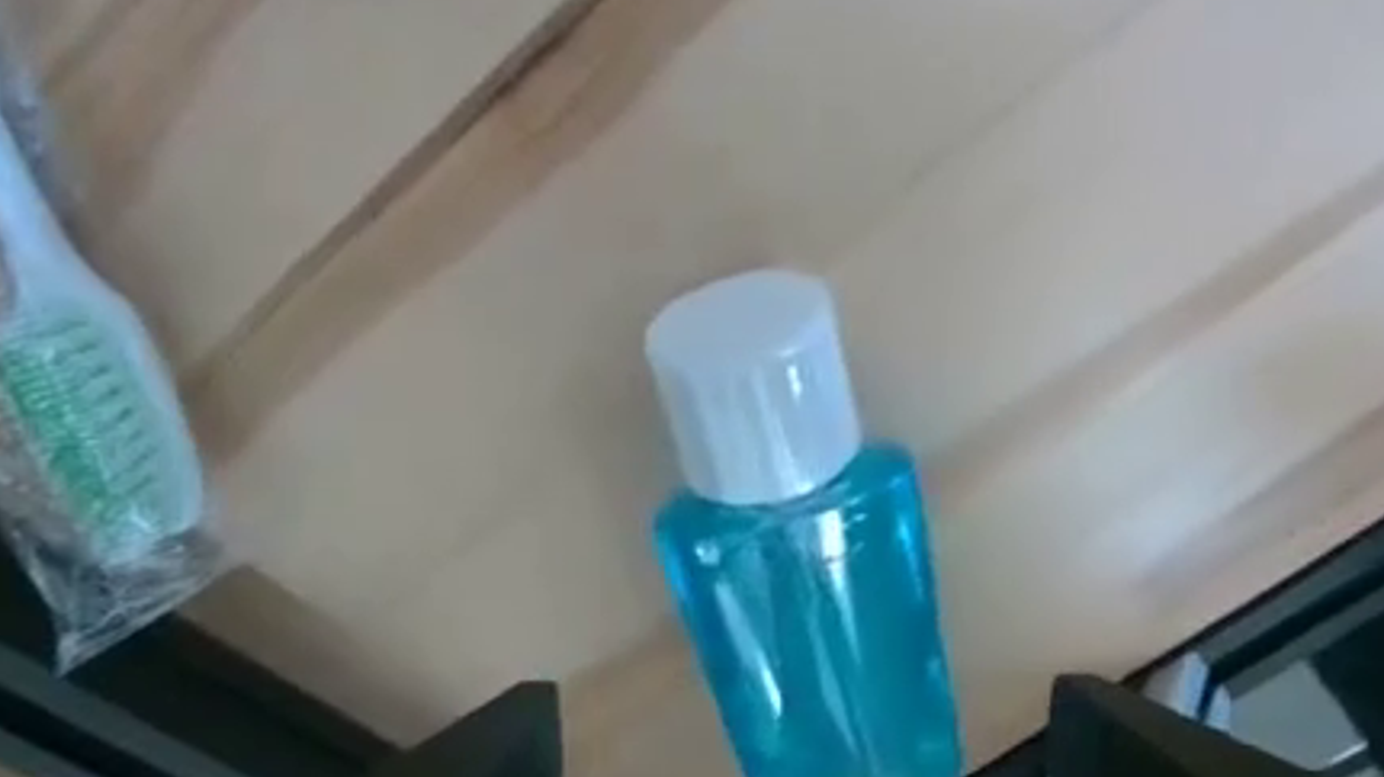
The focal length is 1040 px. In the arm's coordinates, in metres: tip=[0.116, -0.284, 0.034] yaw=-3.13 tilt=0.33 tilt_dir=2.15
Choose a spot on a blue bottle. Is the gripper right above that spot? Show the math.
Blue bottle: pixel (794, 608)
Where the gripper would land: (764, 564)
Offset right in the image ≈ 0.004 m
Offset up in the image ≈ -0.007 m
Image right, in the arm's axes = (cos(yaw), sin(yaw)) = (cos(-3.13), sin(-3.13)) = (-1.000, -0.012)
Image up, in the arm's axes = (-sin(yaw), cos(yaw)) = (0.012, -1.000)
Move = offset right × image right + offset up × image up = 0.004 × (-1.000, -0.012) + (-0.007) × (0.012, -1.000) = (-0.004, 0.007) m
Goal = tip + move = (0.116, -0.284) + (-0.004, 0.007) = (0.112, -0.277) m
Length of the move = √((-0.004)² + 0.007²) = 0.008 m
Lined up (within 0.02 m)? 0.008 < 0.02, so yes
